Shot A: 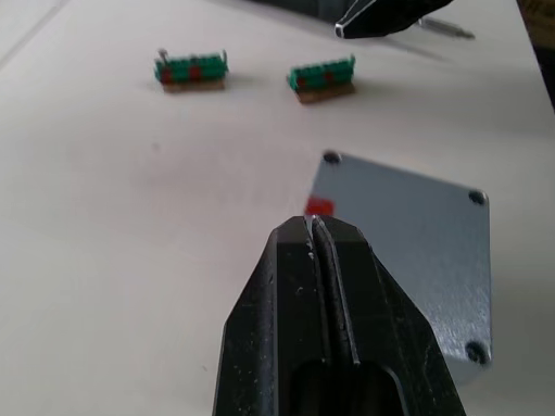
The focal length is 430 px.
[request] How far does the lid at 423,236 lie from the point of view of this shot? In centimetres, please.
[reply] 16.8
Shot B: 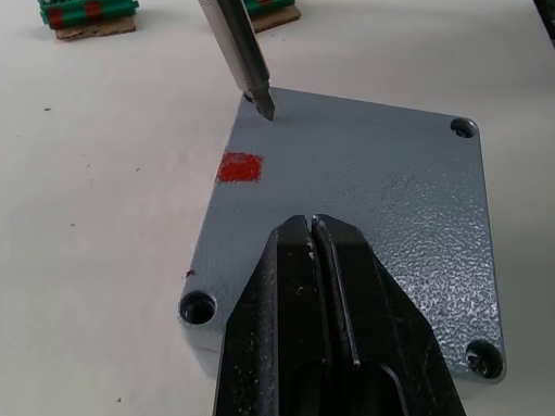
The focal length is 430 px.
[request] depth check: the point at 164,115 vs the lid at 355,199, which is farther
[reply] point at 164,115
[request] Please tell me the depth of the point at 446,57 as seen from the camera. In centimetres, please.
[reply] 23.7
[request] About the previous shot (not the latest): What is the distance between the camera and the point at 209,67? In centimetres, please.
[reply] 28.5
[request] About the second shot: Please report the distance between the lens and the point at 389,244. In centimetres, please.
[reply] 10.7
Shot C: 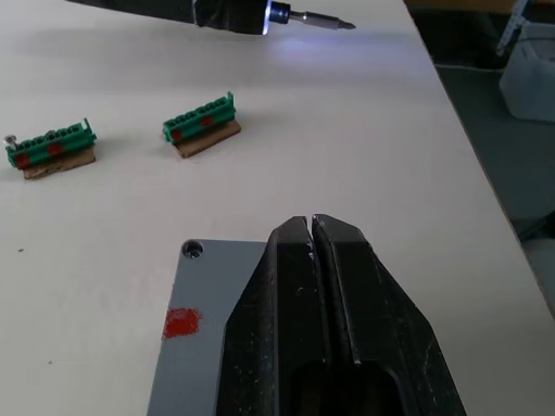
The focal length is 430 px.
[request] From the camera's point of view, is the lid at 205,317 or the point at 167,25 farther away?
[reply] point at 167,25
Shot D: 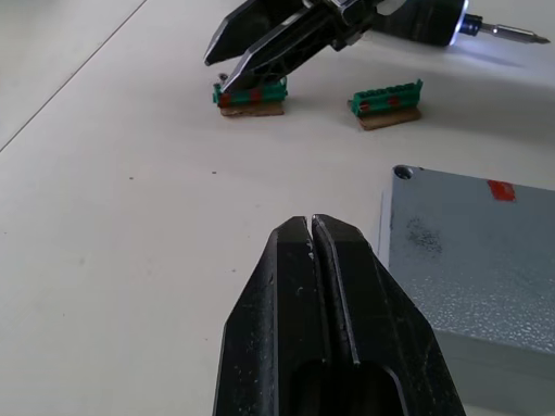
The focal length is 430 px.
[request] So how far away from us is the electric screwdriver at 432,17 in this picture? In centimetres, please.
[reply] 31.6
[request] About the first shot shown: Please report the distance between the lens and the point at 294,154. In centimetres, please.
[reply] 26.5
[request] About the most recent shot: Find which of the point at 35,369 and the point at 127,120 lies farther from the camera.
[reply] point at 127,120
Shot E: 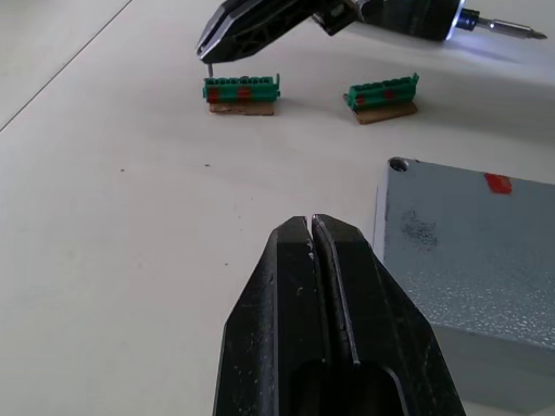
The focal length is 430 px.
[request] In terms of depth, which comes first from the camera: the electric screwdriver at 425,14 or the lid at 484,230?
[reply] lid
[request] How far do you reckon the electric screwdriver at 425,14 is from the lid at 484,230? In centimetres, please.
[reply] 22.5
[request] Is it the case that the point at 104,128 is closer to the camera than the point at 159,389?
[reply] No
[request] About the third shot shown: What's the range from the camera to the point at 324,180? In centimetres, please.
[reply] 25.5
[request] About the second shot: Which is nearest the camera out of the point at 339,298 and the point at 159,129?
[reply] point at 339,298
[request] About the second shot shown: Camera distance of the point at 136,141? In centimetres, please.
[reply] 19.0
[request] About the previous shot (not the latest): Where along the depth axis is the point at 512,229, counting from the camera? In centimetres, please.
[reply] 16.1
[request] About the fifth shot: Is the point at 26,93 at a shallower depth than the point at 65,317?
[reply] No
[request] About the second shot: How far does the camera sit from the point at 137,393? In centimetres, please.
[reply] 13.6
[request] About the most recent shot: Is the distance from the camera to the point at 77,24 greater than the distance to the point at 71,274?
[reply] Yes
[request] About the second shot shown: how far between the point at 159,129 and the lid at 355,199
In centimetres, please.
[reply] 11.5
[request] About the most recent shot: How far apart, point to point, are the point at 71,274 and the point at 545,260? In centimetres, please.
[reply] 19.4
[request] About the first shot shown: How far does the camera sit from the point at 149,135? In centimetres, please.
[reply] 26.2
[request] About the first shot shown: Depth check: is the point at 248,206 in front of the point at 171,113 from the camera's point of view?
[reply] Yes
